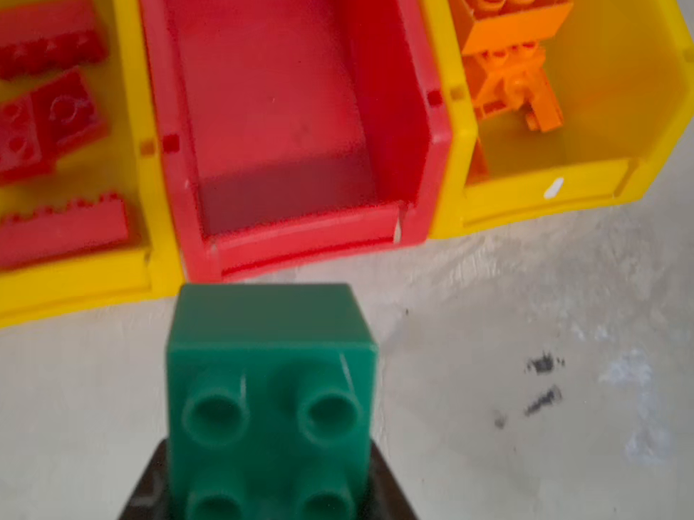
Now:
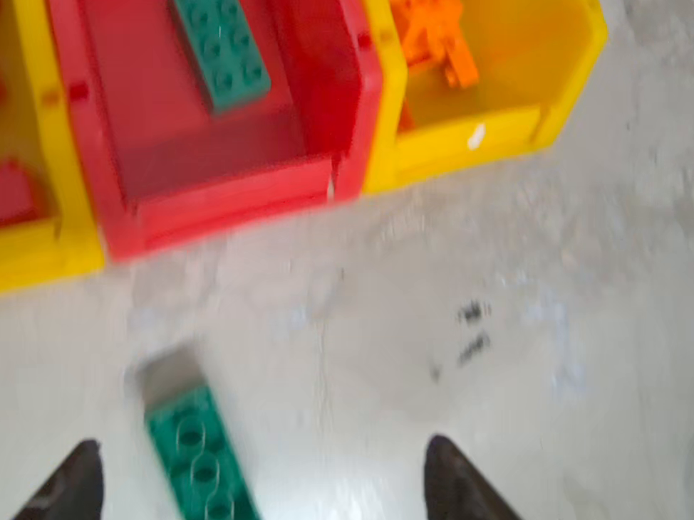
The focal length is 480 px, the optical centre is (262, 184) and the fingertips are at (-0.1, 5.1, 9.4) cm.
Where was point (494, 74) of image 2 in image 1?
[579, 120]
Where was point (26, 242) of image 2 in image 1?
[121, 265]
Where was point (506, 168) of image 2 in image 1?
[590, 218]
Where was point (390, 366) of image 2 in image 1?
[450, 410]
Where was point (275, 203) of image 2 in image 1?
[342, 245]
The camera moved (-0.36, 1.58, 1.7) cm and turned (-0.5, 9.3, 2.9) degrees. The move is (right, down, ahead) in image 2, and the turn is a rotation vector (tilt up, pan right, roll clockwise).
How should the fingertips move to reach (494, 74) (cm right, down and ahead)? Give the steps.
In image 1: (579, 120)
Lens distortion: small, but non-square pixels can throw off triangulation
Depth by eye ≈ 27.9 cm
Right of the camera ≈ 13.5 cm
Down from the camera ≈ -6.0 cm
Offset = (right, down, depth) − fingertips = (13.5, -6.0, 27.9) − (-0.1, 5.1, 9.4) = (13.6, -11.1, 18.5) cm
Between the fingers? no
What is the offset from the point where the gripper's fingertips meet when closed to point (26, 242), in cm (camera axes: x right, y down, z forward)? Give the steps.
In image 1: (121, 265)
Lens distortion: small
Without the rotation = (121, 265) rotated by (0.5, -9.3, -2.9) degrees = (36, 275)
Disparity in y = 275 − 242 = 33 px
Pixels from centre = 275 − 184 = 91 px
Depth = (focal length × move down − pixels from centre × move ahead) ÷ disparity = (480 × 1.58 − 91 × 1.7) ÷ 33 = (758.4 − 154.7) ÷ 33 = 603.7 ÷ 33 = 18.3 cm
Right of the camera = (x − centre x) × depth ÷ focal length = (26 − 262) × 18.3 ÷ 480 = -9.0 cm
Down from the camera = (y − centre y) × depth ÷ focal length = (242 − 184) × 18.3 ÷ 480 = 2.2 cm
Offset = (right, down, depth) − fingertips = (-9.0, 2.2, 18.3) − (-0.1, 5.1, 9.4) = (-8.9, -2.9, 8.9) cm
Between the fingers? no
